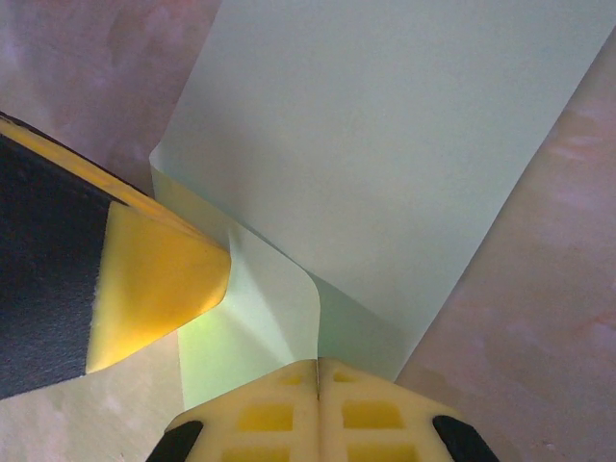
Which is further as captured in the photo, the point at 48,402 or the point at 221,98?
the point at 48,402

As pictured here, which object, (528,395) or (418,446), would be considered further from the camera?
(528,395)

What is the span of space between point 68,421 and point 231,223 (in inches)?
3.84

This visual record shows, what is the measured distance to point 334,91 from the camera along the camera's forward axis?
9.9 centimetres

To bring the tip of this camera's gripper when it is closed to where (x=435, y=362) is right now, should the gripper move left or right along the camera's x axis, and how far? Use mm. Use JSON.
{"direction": "right", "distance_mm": 27}

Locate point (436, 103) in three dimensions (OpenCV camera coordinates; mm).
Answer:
(30, -30, 89)

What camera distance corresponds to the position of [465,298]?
0.08 m

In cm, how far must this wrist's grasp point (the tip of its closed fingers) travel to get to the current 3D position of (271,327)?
1.9

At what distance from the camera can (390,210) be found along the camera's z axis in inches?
3.61

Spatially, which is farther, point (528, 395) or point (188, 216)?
point (188, 216)

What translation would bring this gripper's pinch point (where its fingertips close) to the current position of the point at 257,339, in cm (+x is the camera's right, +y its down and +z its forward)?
(-1.7, -0.6, 1.1)

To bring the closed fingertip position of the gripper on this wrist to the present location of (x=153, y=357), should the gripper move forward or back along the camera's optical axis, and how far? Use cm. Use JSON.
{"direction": "forward", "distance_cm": 2.6}

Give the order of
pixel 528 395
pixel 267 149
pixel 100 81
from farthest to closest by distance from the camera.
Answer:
pixel 100 81 > pixel 267 149 > pixel 528 395

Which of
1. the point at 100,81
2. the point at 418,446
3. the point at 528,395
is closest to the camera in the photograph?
the point at 418,446

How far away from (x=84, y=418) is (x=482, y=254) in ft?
0.46

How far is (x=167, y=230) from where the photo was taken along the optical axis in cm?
8.2

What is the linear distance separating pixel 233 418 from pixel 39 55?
16.5 cm

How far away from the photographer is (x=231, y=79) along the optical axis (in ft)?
0.37

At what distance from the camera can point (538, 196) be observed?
0.08 m

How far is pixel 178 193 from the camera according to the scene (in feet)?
0.39

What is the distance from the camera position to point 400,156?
91 mm

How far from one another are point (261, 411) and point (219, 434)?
1.3 centimetres

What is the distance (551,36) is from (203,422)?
0.10 m

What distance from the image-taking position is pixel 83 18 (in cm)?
14.1

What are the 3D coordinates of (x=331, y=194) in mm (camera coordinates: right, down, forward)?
(5, -10, 98)

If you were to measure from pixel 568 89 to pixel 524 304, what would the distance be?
0.153ft

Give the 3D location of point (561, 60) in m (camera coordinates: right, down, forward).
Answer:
(0.053, -0.037, 0.079)
